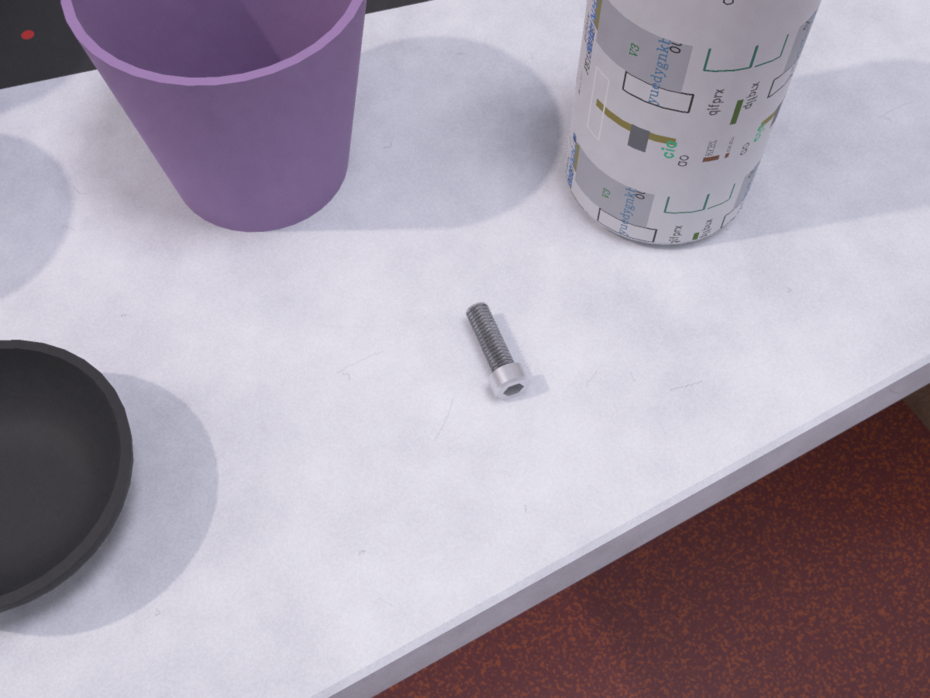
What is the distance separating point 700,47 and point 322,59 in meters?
0.106

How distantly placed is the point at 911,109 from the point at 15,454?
340 mm

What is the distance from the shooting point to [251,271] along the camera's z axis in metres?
0.360

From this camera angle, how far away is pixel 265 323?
35.0cm

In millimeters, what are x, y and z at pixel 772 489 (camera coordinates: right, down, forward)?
(324, 148, 1111)

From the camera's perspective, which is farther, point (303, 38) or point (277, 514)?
point (303, 38)

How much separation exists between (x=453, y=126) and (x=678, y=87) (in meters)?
0.115

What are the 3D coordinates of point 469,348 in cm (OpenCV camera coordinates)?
(0.1, 0.0, 34.6)

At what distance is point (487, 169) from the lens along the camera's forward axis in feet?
1.261

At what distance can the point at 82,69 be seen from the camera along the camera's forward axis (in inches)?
16.04

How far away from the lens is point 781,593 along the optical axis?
105.5 cm

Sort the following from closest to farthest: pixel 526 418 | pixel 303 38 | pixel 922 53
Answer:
pixel 526 418, pixel 303 38, pixel 922 53

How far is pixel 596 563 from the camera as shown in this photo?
1.079 ft

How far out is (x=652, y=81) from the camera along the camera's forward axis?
302 millimetres

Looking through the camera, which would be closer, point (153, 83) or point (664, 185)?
point (153, 83)

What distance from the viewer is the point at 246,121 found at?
30.7 cm

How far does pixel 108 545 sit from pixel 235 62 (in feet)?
0.586
